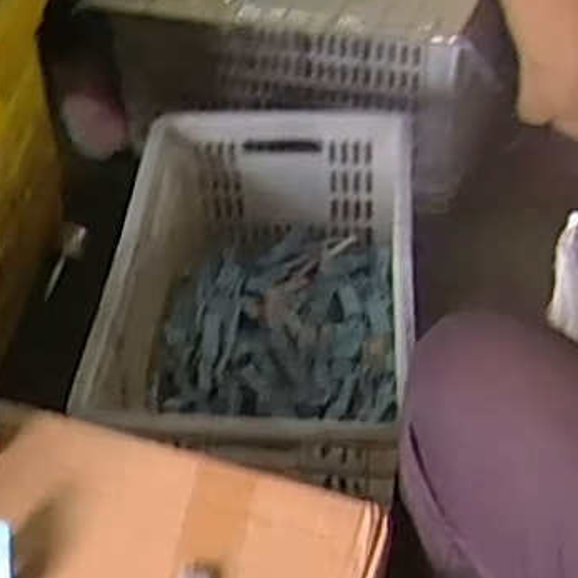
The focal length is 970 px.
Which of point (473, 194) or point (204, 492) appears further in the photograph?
point (473, 194)

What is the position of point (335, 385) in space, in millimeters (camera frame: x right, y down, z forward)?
(52, 107, 1079)

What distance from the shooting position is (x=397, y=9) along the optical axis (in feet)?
3.990

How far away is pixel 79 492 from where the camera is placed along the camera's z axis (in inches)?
27.53

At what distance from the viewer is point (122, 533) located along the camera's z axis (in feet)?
2.230

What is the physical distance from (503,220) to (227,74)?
46.0 centimetres

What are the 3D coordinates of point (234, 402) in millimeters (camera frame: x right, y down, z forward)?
(-61, 126, 1079)

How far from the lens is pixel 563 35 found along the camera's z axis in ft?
3.903

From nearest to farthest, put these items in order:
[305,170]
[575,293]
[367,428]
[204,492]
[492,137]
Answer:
[204,492]
[367,428]
[575,293]
[305,170]
[492,137]

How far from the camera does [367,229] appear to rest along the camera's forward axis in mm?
1233

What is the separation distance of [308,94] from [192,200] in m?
0.286

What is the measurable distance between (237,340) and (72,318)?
309mm

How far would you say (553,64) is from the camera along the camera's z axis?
47.99 inches

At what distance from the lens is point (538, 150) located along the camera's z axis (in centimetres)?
141.7

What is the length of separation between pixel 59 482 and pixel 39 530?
3.7 cm

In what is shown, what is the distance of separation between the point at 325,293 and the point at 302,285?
32 millimetres

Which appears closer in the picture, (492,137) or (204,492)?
(204,492)

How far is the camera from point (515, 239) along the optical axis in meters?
1.466

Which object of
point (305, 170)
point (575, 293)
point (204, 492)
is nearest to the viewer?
point (204, 492)

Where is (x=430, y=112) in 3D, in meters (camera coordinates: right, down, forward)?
(0.189, -0.236, 1.311)

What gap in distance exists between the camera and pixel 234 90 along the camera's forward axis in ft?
4.650

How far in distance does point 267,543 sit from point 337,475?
24.9 centimetres

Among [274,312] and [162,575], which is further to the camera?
[274,312]
